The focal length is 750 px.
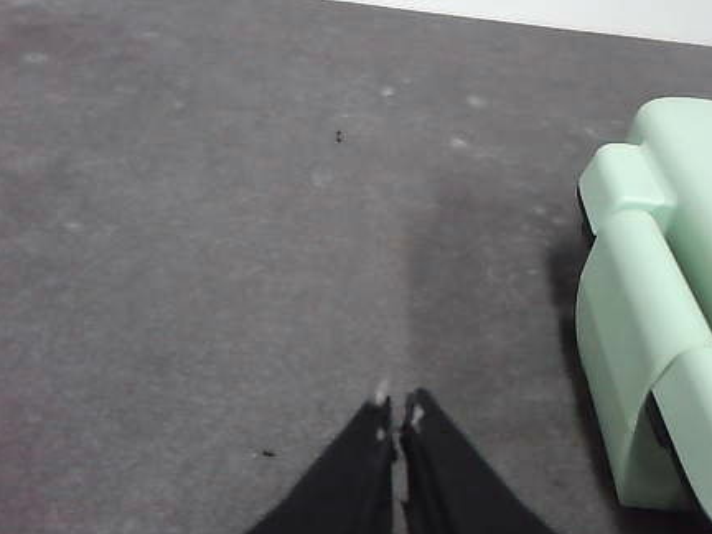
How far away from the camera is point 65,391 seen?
27.6 centimetres

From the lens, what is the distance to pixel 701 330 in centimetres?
21.4

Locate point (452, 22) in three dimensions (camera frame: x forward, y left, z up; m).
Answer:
(0.662, -0.087, 0.221)

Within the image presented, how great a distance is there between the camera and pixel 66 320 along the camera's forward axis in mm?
306

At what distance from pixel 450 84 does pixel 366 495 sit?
19.18 inches

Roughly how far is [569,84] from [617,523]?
39.8cm

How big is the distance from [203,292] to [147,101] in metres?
0.196

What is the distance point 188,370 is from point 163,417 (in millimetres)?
24

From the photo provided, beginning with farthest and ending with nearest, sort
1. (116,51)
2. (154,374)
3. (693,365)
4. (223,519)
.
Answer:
(116,51) → (154,374) → (223,519) → (693,365)

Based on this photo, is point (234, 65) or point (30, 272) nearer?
point (30, 272)

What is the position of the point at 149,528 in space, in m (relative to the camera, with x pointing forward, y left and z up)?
(0.236, 0.062, -0.079)

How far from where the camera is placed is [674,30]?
2.227ft

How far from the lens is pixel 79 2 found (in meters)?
0.608

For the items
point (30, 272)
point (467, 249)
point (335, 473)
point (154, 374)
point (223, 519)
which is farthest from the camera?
point (467, 249)

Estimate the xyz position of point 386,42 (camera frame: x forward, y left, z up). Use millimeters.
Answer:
(604, -25, 184)

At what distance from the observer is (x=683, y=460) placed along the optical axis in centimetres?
19.3

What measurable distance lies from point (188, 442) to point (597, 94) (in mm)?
420

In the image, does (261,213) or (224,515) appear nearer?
(224,515)

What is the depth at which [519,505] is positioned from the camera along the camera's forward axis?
0.085 m

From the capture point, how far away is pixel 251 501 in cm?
24.5

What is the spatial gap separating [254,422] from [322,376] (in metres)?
0.033

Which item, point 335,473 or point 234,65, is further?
point 234,65

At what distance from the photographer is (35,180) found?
1.270 ft
